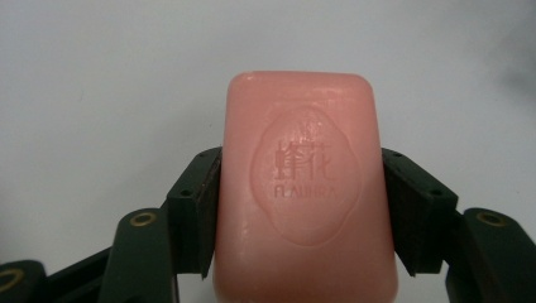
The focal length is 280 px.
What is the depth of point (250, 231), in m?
0.07
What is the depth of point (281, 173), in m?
0.07
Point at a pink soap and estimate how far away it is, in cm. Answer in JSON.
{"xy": [304, 243], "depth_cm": 7.1}
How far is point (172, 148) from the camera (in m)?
0.15
